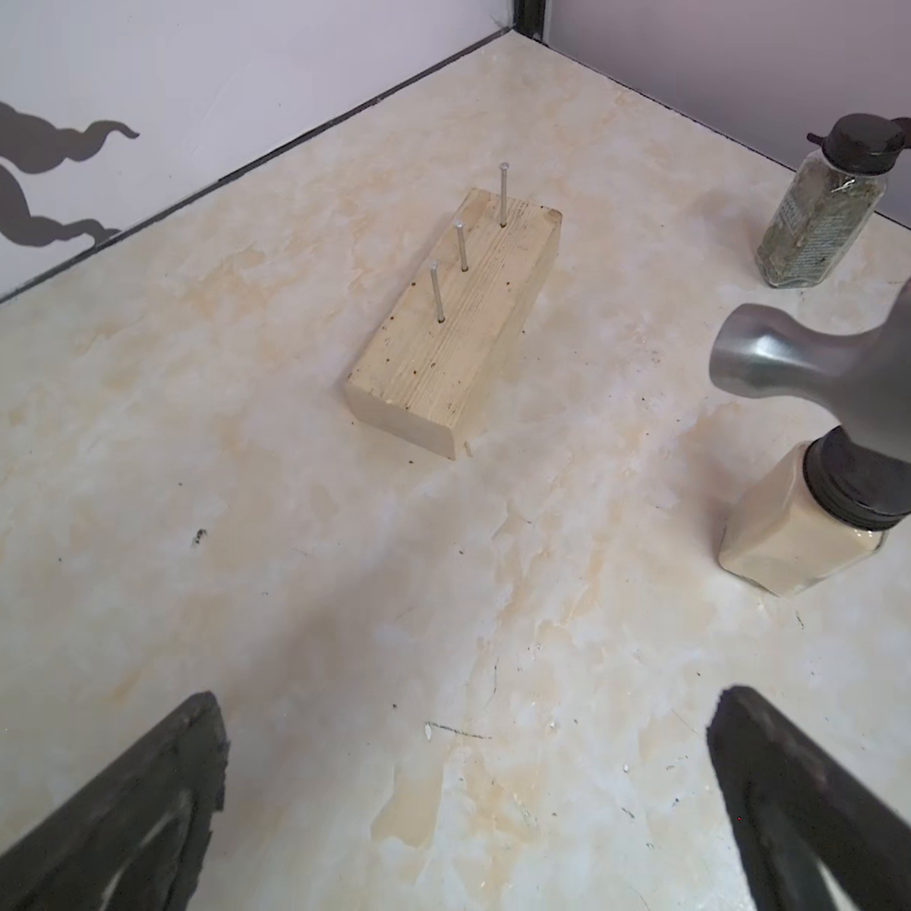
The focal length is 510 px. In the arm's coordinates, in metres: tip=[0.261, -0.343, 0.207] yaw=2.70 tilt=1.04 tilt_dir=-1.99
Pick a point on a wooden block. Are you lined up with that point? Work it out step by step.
Wooden block: pixel (462, 331)
Spot straight below the gripper: (474, 760)
Offset right in the image ≈ -0.005 m
Offset up in the image ≈ 0.233 m
Image right, in the arm's axes = (cos(yaw), sin(yaw)) = (cos(2.70), sin(2.70)) = (-0.904, 0.427)
Image up, in the arm's axes = (-sin(yaw), cos(yaw)) = (-0.427, -0.904)
Move = offset right · image right + offset up · image up = -0.005 · (-0.904, 0.427) + 0.233 · (-0.427, -0.904) = (-0.095, -0.213) m
Goal = tip + move = (0.261, -0.343) + (-0.095, -0.213) = (0.166, -0.556) m
Length of the move = √((-0.095)² + (-0.213)²) = 0.233 m
Lined up (within 0.02 m)? 0.233 ≥ 0.02, so no
